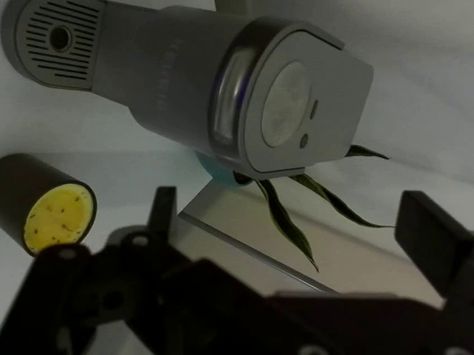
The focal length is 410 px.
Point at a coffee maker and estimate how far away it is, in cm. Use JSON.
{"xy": [187, 71], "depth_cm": 31.1}
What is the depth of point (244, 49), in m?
0.278
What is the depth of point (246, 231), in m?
1.255
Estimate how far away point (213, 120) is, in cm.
30.1
